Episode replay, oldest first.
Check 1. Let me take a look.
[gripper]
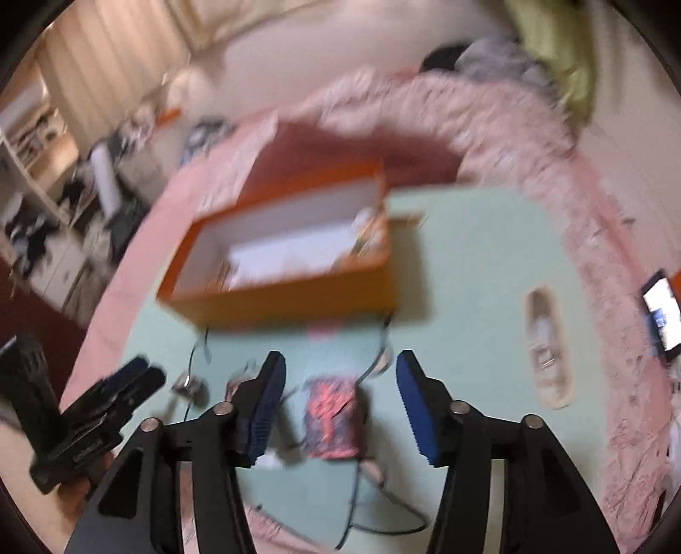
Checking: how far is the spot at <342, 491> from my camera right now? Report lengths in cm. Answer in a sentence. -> From the viewpoint of this photo, the spot at <342, 491> is 14.7 centimetres away.
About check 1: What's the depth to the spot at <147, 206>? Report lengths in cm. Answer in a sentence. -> The spot at <147, 206> lies at roughly 134.9 centimetres from the camera.
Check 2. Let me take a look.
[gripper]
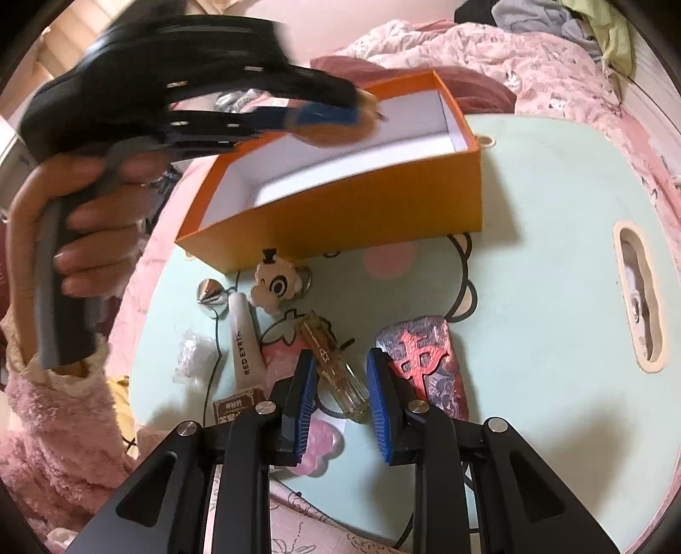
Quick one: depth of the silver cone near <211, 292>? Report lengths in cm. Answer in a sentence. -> The silver cone near <211, 292> appears at a camera distance of 21.4 centimetres.
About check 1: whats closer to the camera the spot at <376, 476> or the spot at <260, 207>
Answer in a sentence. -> Weighing the spot at <376, 476> against the spot at <260, 207> for camera distance, the nearer is the spot at <376, 476>.
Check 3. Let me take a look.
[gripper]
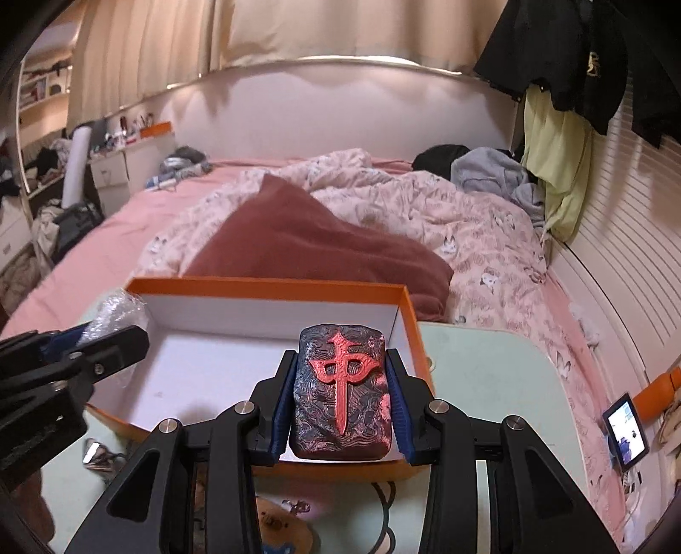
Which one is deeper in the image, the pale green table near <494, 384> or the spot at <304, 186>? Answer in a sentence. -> Seen from the camera, of the spot at <304, 186> and the pale green table near <494, 384> the further one is the spot at <304, 186>.
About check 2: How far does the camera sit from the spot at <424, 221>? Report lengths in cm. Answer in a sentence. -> The spot at <424, 221> appears at a camera distance of 16.2 centimetres.
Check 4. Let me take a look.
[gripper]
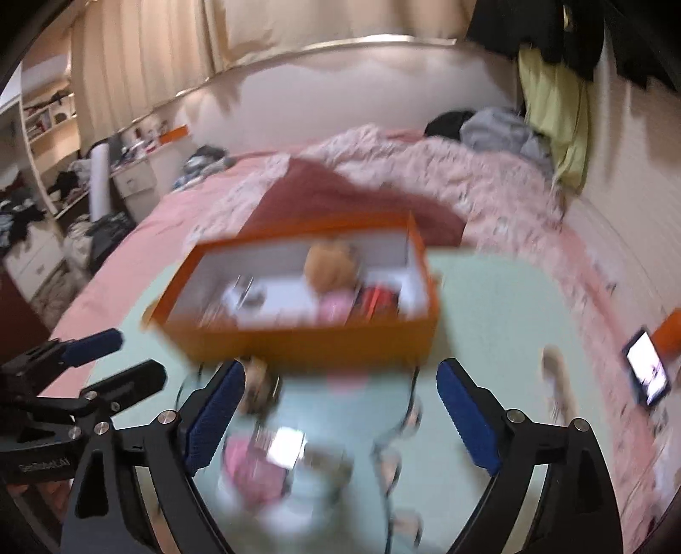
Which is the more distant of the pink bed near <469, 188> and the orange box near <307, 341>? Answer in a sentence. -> Ranking the pink bed near <469, 188> and the orange box near <307, 341> by depth, the farther comes out as the pink bed.
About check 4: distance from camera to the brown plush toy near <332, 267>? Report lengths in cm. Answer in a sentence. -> The estimated depth of the brown plush toy near <332, 267> from the camera is 25.9 centimetres.
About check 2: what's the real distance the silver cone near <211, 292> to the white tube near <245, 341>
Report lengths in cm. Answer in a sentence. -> The distance separating the silver cone near <211, 292> and the white tube near <245, 341> is roughly 6.1 centimetres.
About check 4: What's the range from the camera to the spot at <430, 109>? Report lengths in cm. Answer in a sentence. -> The distance from the camera to the spot at <430, 109> comes out to 98.5 centimetres.
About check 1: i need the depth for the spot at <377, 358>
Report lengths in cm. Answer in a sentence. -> The camera is separated from the spot at <377, 358> by 19.9 centimetres.
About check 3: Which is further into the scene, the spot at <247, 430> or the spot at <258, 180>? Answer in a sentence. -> Seen from the camera, of the spot at <247, 430> and the spot at <258, 180> the further one is the spot at <258, 180>.
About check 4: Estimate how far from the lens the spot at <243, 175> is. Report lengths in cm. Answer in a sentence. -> Relative to the camera, the spot at <243, 175> sits at a depth of 113.2 centimetres.
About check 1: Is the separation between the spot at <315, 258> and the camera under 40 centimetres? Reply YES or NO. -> YES.
